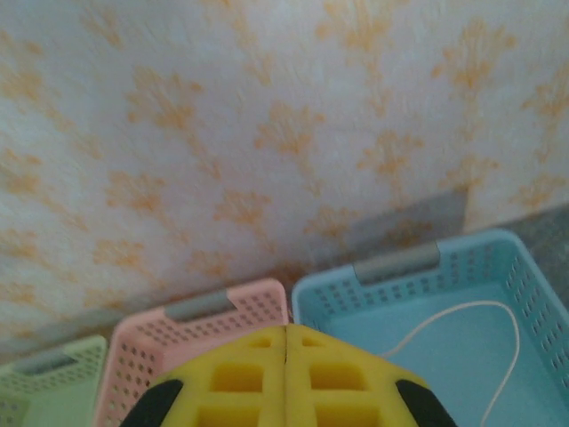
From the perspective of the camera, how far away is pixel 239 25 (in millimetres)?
211

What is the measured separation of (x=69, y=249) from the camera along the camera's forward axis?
34.2cm

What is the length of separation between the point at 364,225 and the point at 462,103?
0.153 m

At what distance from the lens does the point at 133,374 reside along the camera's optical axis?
1.292 feet

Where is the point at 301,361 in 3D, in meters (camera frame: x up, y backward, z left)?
(-0.031, -0.071, -0.003)

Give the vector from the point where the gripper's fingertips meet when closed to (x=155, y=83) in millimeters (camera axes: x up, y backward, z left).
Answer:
(120, -137, 89)

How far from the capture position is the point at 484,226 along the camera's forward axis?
401 mm

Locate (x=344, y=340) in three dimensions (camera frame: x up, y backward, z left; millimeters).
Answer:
(-141, -377, -61)

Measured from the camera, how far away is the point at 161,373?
430mm

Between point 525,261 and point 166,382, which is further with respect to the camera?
point 525,261

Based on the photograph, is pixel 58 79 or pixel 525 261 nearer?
pixel 58 79

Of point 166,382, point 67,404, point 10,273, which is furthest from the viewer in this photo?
point 67,404

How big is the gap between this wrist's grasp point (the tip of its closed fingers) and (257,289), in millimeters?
275

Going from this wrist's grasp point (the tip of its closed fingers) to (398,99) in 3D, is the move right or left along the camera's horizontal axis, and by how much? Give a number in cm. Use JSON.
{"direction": "right", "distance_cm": 8.4}

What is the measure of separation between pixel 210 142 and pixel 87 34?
0.103 m

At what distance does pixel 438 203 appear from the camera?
1.188ft

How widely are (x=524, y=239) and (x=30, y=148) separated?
0.472 metres

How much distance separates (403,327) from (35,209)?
368 millimetres

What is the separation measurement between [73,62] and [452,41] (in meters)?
0.248

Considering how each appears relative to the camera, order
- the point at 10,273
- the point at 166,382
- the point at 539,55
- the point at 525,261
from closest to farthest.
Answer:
the point at 166,382, the point at 539,55, the point at 525,261, the point at 10,273

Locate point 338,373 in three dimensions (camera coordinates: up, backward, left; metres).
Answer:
(-0.033, -0.071, -0.010)

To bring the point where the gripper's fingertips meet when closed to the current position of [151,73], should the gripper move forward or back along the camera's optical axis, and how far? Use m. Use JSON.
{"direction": "forward", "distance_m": 0.132}

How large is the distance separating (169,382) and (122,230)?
303 mm

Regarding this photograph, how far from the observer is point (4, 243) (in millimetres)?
324

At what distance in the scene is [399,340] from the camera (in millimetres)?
358

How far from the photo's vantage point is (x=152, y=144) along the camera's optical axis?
0.873ft

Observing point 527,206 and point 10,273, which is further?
point 527,206
